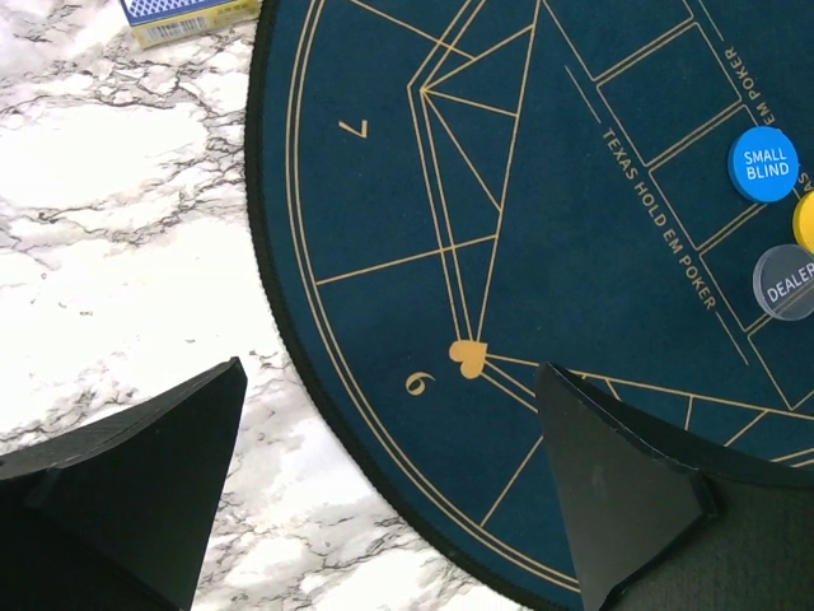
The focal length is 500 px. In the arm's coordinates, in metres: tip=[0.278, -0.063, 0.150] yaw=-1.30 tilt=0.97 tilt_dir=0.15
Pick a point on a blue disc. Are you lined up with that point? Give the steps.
Blue disc: at (765, 164)
Spot straight below the gripper: (359, 365)
Offset right in the image ~ 0.264 m
Offset up in the image ~ 0.129 m
Image right, in the arm's axes = (cos(yaw), sin(yaw)) = (cos(-1.30), sin(-1.30)) = (0.267, -0.964)
Image up, in the arm's axes = (-sin(yaw), cos(yaw)) = (0.964, 0.267)
Move = offset right * image right + offset up * image up = 0.264 * (0.267, -0.964) + 0.129 * (0.964, 0.267) = (0.195, -0.220) m
Goal = tip + move = (0.278, -0.063) + (0.195, -0.220) = (0.473, -0.283) m
Length of the move = sqrt(0.195**2 + (-0.220)**2) = 0.294 m
Lined up (within 0.02 m)? 0.294 >= 0.02, so no
